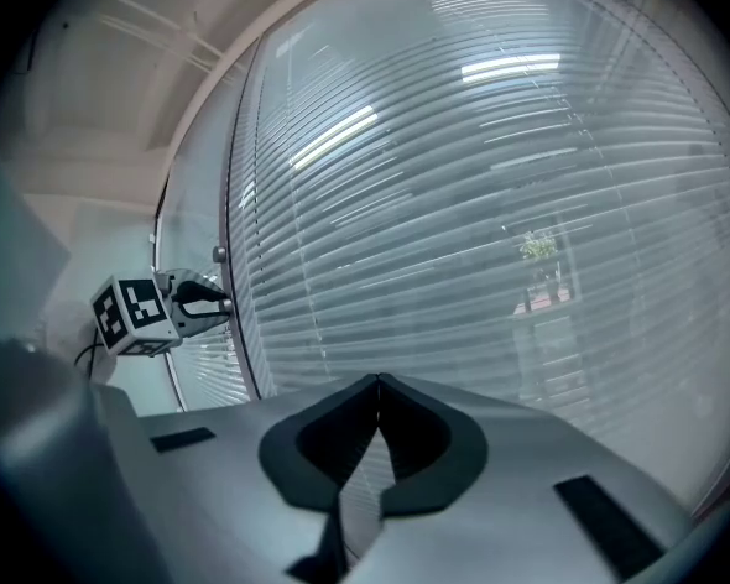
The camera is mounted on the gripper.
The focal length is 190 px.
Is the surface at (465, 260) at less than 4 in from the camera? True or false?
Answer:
false
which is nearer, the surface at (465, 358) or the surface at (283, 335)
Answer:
Comparing the surface at (465, 358) with the surface at (283, 335), the nearer to the camera is the surface at (465, 358).
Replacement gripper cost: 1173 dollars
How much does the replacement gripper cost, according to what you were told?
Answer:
1173 dollars
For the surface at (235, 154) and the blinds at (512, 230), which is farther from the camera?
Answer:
As for the surface at (235, 154) and the blinds at (512, 230), the farther away is the surface at (235, 154).
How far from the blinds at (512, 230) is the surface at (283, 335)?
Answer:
In the real scene, the surface at (283, 335) and the blinds at (512, 230) are separated by 11.5 in, point to point.
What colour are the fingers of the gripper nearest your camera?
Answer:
Black
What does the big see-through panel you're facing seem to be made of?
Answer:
Glass
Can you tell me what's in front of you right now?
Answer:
I see a glass panel with horizontal blinds, with my gripper's dark jaws in the foreground and another gripper carrying a marker-covered cube on the left.
